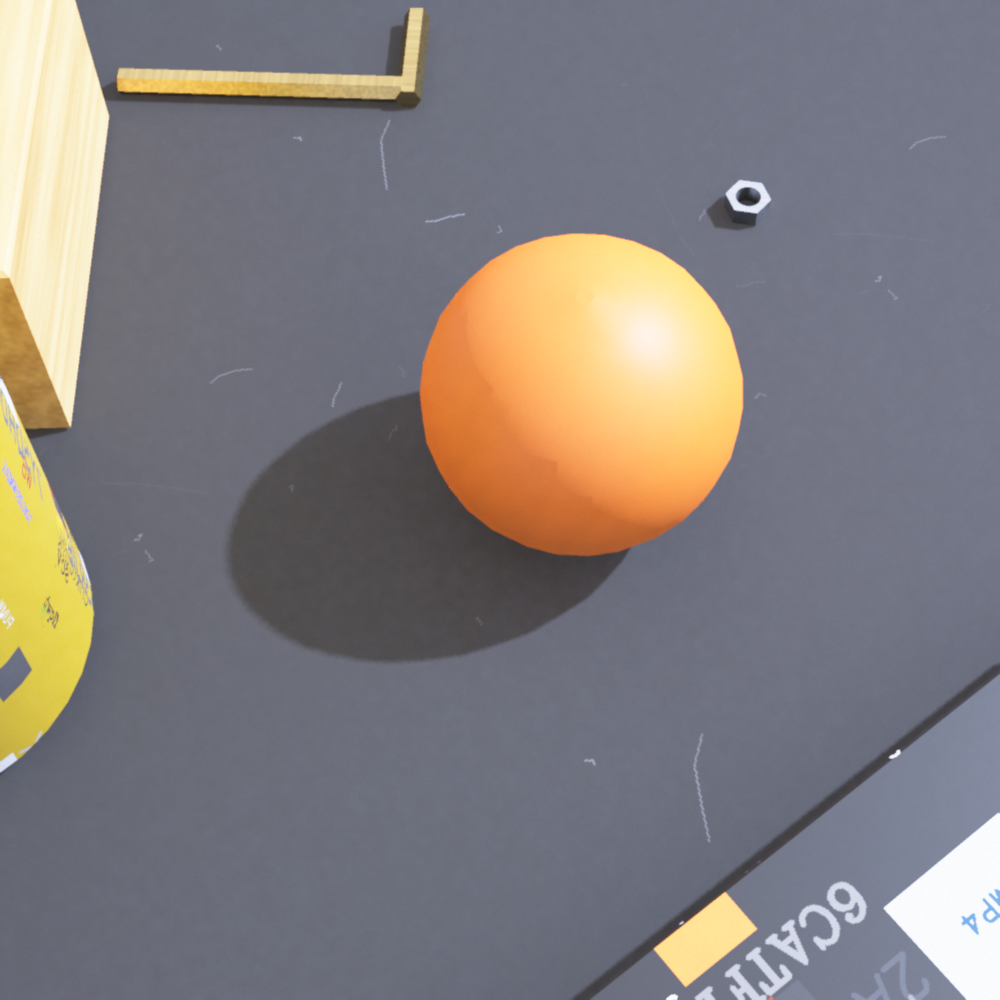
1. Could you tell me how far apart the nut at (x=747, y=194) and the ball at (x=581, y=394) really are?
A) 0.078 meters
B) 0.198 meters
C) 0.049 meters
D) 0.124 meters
D) 0.124 meters
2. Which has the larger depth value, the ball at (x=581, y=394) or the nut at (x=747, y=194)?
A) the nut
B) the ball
A) the nut
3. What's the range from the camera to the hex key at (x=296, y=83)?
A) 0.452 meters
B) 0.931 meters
A) 0.452 meters
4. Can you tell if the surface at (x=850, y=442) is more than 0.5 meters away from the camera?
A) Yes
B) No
B) No
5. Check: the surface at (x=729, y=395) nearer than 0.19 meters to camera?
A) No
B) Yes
A) No
